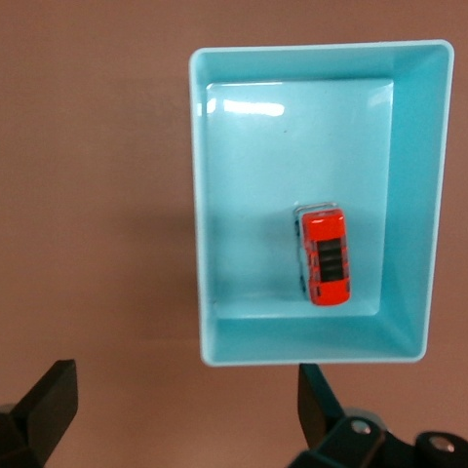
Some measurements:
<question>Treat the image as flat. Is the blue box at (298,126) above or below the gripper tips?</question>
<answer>above</answer>
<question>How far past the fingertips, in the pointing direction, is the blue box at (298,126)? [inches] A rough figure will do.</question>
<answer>12 inches</answer>
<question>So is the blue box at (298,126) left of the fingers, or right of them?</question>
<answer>right</answer>
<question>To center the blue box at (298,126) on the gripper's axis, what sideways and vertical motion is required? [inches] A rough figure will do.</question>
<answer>right 4 inches, up 6 inches</answer>
